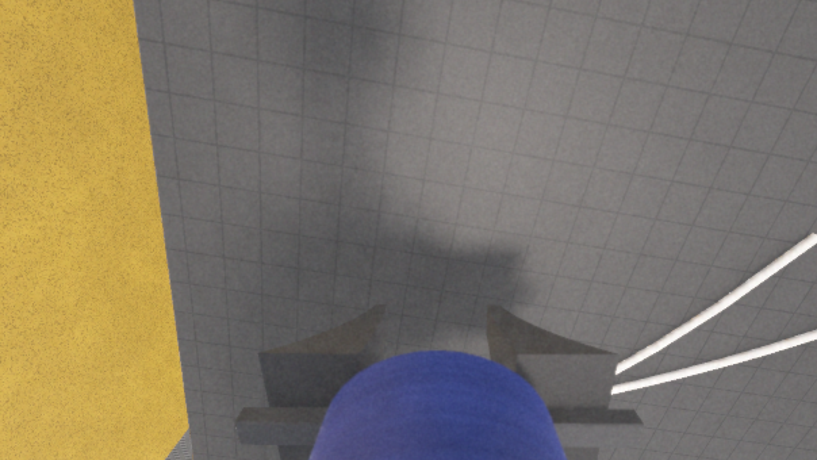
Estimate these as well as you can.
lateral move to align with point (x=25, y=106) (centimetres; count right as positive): -33.2
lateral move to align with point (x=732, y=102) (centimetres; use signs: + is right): 11.5
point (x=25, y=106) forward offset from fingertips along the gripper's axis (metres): 0.159
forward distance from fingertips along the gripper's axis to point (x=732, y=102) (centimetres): 1.5
